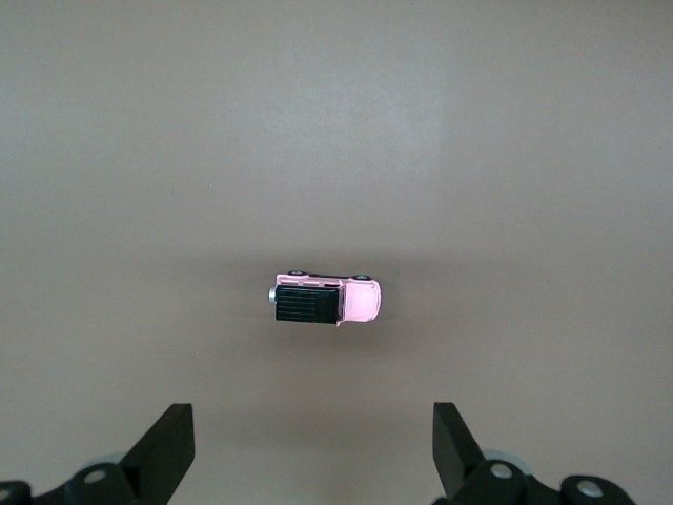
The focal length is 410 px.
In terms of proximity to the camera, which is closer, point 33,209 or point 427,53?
point 427,53

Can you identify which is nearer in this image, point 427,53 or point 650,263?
point 427,53

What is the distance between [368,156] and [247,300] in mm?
233

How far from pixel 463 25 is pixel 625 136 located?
0.757ft

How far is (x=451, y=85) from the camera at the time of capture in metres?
0.470

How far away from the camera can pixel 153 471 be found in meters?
0.119

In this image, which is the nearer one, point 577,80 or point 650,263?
point 577,80

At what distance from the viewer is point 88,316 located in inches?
20.58

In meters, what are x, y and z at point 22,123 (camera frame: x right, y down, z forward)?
(-0.380, -0.160, 0.484)

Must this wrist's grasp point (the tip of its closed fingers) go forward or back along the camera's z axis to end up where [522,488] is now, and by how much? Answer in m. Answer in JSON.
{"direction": "back", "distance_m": 0.066}

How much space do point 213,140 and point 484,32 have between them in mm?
336

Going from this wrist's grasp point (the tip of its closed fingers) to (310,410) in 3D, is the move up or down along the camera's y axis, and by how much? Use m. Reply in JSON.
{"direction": "down", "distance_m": 0.142}

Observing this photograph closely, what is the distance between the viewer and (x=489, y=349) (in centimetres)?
52.3

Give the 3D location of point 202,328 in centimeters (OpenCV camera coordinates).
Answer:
(-17.7, 9.2, 52.3)

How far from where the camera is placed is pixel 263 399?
21.20 inches

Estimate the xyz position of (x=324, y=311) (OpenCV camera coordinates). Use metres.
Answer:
(-0.017, 0.062, 0.459)

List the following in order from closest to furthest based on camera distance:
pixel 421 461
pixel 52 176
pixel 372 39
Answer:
1. pixel 372 39
2. pixel 52 176
3. pixel 421 461

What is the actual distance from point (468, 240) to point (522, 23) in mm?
252

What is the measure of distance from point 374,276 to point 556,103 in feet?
0.964

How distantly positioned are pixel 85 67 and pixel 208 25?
154mm

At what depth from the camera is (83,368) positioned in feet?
1.754

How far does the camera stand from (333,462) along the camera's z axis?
0.551 metres

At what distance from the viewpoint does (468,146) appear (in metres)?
0.481

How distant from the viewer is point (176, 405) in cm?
16.5

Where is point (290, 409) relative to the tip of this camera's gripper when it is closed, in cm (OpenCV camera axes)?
(-5.5, 14.1, 37.6)

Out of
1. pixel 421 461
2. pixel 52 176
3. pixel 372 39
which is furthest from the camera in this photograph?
pixel 421 461

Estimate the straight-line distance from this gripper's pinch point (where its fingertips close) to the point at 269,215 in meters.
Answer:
0.361
